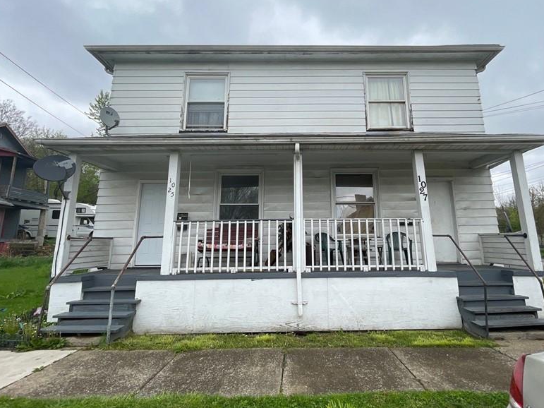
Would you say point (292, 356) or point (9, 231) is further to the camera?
point (9, 231)

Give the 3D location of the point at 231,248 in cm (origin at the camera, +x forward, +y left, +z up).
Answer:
(573, 76, -87)

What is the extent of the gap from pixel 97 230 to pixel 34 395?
416cm

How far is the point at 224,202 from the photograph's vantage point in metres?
6.76

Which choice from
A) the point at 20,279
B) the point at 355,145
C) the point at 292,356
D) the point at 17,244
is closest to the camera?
the point at 292,356

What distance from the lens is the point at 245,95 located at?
7194 millimetres

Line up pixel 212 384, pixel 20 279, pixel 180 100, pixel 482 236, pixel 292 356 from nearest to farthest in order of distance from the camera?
pixel 212 384 → pixel 292 356 → pixel 482 236 → pixel 180 100 → pixel 20 279

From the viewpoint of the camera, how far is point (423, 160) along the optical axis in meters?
5.55

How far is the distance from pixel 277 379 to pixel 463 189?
5.95 meters

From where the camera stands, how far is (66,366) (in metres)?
3.84

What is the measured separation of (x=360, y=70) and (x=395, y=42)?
6.93ft

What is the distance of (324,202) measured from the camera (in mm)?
6461

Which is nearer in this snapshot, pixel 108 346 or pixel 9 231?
pixel 108 346

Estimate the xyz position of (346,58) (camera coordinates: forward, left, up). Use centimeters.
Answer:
(700, -200, 385)

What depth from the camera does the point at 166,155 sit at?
5916 millimetres

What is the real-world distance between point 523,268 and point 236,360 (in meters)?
5.45

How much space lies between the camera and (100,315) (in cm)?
488

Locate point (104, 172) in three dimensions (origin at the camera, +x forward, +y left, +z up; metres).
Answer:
(7.02, 3.95, 0.78)

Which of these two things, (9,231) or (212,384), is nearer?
(212,384)

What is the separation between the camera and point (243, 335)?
4738 millimetres

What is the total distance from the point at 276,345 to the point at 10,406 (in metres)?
2.85

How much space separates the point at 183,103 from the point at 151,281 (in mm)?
4501

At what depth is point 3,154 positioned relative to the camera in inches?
735
